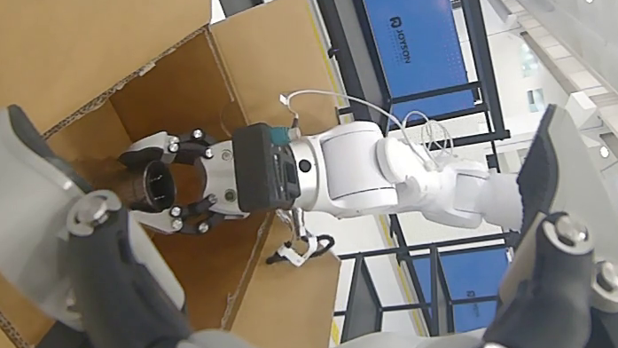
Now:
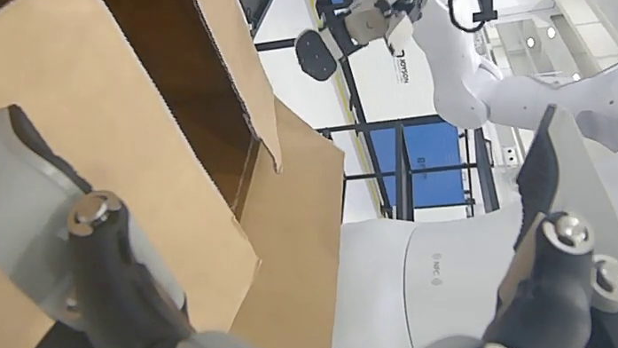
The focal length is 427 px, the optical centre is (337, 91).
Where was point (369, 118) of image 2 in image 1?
[408, 243]
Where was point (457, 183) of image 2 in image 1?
hidden
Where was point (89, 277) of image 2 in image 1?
on the gripper
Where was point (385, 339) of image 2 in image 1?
out of view
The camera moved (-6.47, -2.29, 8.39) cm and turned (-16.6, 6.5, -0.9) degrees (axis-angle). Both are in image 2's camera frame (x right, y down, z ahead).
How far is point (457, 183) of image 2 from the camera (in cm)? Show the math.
Same point in image 1: hidden, so can't triangulate
Depth by eye ≈ 300.1 cm
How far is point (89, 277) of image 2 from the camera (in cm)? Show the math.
Same point in image 1: it moves with the camera, so can't triangulate
Depth by eye ≈ 7.0 cm
